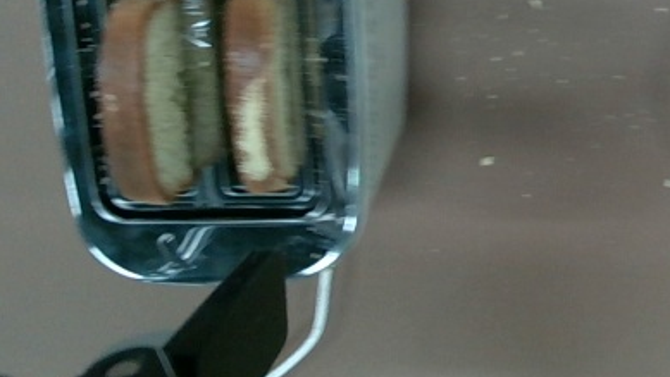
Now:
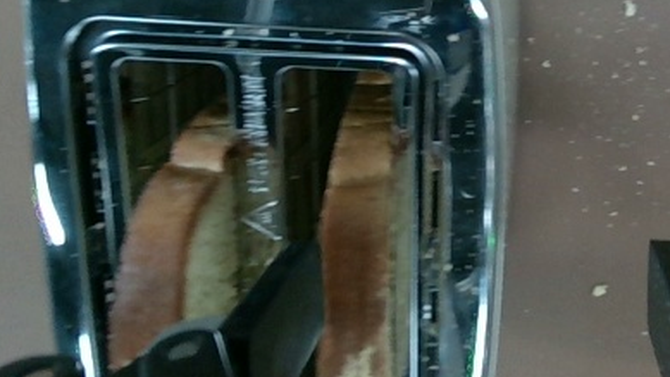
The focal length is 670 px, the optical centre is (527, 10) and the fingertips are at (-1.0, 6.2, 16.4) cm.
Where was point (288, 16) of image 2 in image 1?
out of view
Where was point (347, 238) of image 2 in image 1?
[244, 15]
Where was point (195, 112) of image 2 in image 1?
out of view
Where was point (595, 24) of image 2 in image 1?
out of view
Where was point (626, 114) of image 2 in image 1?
[495, 14]
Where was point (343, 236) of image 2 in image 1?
[242, 14]
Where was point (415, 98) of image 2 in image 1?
out of view
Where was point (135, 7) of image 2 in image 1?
out of view
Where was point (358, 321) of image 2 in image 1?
[251, 60]
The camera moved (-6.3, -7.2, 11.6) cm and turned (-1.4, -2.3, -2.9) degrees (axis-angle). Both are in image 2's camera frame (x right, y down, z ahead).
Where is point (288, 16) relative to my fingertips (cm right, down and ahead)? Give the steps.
Match in image 1: out of view, so can't triangulate
Estimated depth ≈ 19.9 cm
Right of the camera = (x - centre x) · depth / focal length = (288 - 527) · 19.9 / 670 = -7.1 cm
Down from the camera = (y - centre y) · depth / focal length = (16 - 10) · 19.9 / 670 = 0.2 cm
From the fingertips = (right, down, depth) - fingertips = (-7.1, 0.2, 19.9) - (-1.0, 6.2, 16.4) = (-6.1, -6.0, 3.5) cm
If I closed now, would that point be between the fingertips? no
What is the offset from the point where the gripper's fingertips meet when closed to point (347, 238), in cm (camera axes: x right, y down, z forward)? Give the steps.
Match in image 1: (244, 15)
Lens distortion: small
Without the rotation = (244, 15) rotated by (1.4, 2.3, 2.9) degrees = (276, -15)
Shift in y = -15 - 238 = -253 px
Pixels from centre = -15 - 10 = -25 px
Depth = (focal length · move down - pixels from centre · move ahead) / shift = (670 · (-7.2) - (-25) · 11.6) / (-253) = (-4824 - (-290)) / (-253) = -4534 / (-253) = 17.9 cm
Right of the camera = (x - centre x) · depth / focal length = (347 - 527) · 17.9 / 670 = -4.8 cm
Down from the camera = (y - centre y) · depth / focal length = (238 - 10) · 17.9 / 670 = 6.1 cm
From the fingertips = (right, down, depth) - fingertips = (-4.8, 6.1, 17.9) - (-1.0, 6.2, 16.4) = (-3.8, -0.1, 1.5) cm
If I closed now, would that point be between the fingertips? maybe
